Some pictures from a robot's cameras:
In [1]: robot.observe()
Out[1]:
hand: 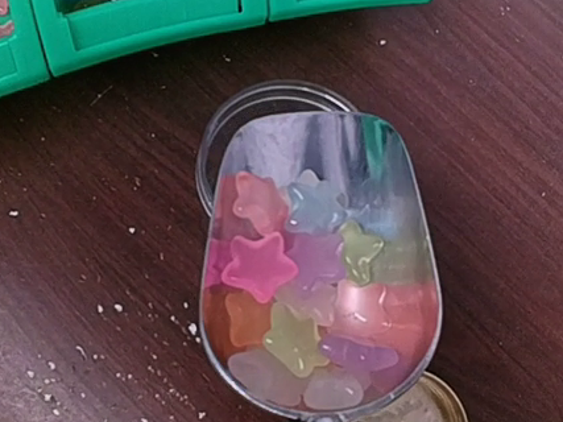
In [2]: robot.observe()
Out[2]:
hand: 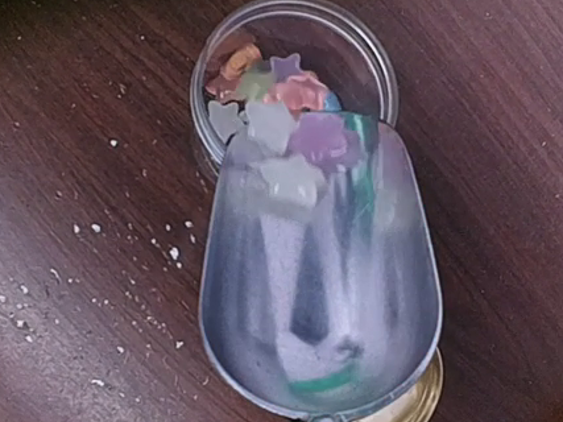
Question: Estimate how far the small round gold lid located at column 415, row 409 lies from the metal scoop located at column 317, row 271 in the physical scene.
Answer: 16.9 centimeters

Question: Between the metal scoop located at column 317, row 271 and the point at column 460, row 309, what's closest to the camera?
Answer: the metal scoop located at column 317, row 271

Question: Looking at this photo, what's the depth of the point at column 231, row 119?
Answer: 17.0 centimeters

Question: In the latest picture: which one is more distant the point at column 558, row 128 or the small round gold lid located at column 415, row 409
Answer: the point at column 558, row 128

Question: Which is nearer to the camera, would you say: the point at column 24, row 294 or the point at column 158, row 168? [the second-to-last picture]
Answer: the point at column 24, row 294

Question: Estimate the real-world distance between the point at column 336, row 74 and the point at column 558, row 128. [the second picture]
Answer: 19.5 centimeters

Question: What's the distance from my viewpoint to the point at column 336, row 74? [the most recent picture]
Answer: 19.0 centimeters

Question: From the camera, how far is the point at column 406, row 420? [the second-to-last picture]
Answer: 21.7 centimeters

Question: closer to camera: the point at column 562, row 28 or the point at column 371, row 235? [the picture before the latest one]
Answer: the point at column 371, row 235

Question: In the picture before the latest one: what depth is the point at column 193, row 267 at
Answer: 23.1 centimeters

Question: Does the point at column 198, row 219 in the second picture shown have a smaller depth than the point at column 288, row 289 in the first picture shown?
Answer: no

